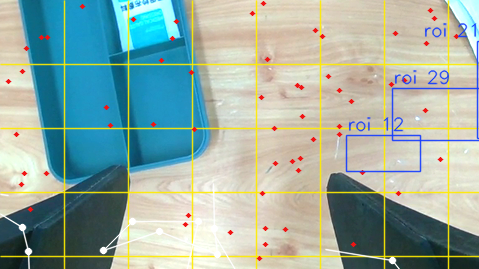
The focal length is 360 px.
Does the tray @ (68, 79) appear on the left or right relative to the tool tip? left
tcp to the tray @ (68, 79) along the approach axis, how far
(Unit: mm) 187 mm
